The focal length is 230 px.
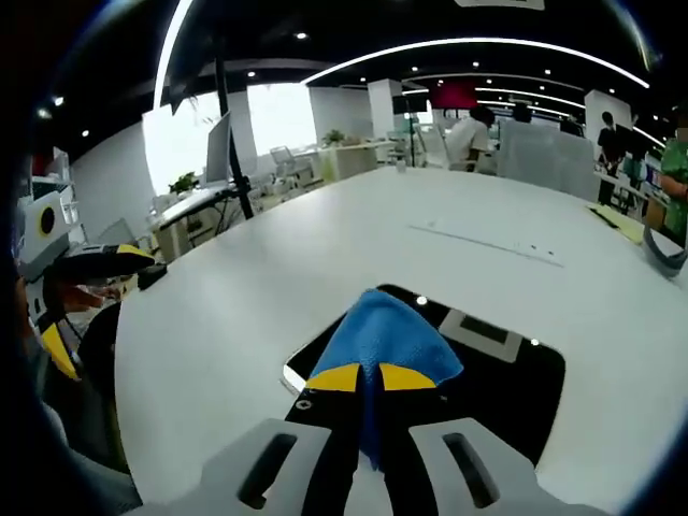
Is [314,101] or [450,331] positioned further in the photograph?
[314,101]

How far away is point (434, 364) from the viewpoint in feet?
0.39

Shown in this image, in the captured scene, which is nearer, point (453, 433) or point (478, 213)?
point (453, 433)

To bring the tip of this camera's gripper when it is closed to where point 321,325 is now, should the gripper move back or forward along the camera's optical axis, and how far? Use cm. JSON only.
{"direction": "forward", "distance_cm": 10.8}

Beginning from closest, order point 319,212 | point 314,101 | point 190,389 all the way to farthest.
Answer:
point 190,389 → point 319,212 → point 314,101

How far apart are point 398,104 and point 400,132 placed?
0.77 m

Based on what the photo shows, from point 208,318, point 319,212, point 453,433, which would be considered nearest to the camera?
point 453,433

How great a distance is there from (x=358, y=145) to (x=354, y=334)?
3.88 meters

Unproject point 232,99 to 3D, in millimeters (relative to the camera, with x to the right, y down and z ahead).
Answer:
(-2521, -3328, 3185)

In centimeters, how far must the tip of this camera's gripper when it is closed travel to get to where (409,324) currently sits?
2.8

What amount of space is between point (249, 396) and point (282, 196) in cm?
401.0

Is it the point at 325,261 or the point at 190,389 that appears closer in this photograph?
the point at 190,389

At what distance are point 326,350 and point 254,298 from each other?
201 millimetres

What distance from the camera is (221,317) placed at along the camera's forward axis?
10.24 inches

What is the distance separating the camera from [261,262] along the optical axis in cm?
37.4

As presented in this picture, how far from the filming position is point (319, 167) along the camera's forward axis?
3.88 meters

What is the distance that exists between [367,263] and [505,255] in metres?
0.22

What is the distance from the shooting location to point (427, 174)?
0.81 metres

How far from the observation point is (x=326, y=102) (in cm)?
453.9

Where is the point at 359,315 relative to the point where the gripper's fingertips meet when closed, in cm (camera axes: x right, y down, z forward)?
(-1.0, -2.2, 1.3)

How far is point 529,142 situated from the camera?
2.004 ft

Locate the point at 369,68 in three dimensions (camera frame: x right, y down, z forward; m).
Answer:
(0.287, -4.537, 3.819)

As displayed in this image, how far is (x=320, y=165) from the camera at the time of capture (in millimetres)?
3738

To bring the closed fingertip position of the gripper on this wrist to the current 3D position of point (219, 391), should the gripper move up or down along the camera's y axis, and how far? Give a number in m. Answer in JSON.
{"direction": "down", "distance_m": 0.071}

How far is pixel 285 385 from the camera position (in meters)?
0.17

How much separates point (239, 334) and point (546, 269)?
42.7cm

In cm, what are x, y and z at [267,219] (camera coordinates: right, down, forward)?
(-24.6, -11.9, 58.1)
